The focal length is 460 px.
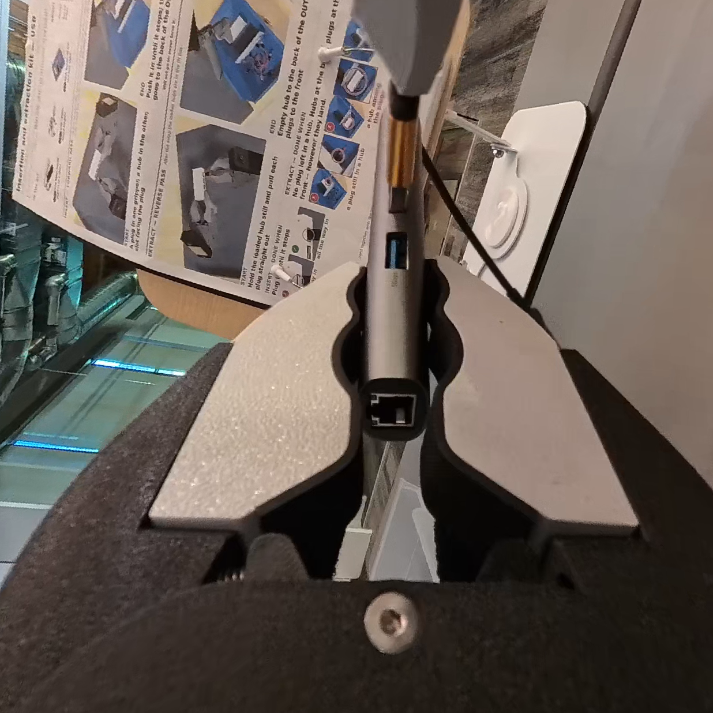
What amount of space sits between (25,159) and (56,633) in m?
0.599

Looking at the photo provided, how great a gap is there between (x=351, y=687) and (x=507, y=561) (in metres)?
0.023

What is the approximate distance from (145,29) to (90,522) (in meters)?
0.441

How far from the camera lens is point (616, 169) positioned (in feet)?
0.991

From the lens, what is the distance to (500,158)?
48.2 centimetres

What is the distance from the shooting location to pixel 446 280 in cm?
11.2

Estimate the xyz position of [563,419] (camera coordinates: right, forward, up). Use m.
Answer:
(0.036, 0.078, -0.010)

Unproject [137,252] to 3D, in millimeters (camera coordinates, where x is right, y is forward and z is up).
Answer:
(-197, 435, 99)

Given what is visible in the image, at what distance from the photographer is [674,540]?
0.201 feet

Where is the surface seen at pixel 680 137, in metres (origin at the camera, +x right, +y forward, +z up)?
(0.198, 0.250, 0.134)

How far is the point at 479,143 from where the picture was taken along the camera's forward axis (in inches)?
97.54

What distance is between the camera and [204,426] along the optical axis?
8.1 cm

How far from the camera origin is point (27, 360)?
3898mm

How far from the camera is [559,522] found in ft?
0.211

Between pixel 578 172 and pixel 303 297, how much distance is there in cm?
34.0

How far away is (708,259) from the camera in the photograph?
0.226 metres
